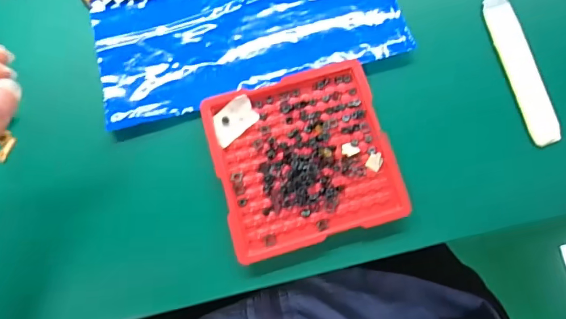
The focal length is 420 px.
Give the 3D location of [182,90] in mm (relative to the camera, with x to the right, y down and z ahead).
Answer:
(-63, -44, 267)

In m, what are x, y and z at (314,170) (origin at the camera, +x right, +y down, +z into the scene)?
(0.018, 0.006, 0.243)

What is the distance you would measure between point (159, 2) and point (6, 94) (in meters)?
0.135

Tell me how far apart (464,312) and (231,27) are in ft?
0.918

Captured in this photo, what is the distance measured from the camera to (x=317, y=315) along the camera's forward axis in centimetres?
29.3

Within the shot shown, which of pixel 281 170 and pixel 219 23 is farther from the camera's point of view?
pixel 219 23

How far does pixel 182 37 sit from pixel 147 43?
0.074 feet

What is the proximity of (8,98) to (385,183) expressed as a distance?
0.186m

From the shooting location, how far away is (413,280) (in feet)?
1.162

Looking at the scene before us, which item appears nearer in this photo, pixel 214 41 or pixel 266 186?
pixel 266 186

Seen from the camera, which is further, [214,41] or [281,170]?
[214,41]

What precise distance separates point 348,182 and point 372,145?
2.7cm

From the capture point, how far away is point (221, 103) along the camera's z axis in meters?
0.256

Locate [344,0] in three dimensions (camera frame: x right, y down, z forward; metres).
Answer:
(0.040, -0.104, 0.273)

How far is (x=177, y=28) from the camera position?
0.279 meters

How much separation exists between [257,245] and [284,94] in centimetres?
9.2

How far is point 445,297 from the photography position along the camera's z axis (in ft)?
1.113

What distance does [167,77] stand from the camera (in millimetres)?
270

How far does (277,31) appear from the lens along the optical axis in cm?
27.7

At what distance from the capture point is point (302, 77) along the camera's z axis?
0.257 m

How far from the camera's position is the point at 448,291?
0.344 m
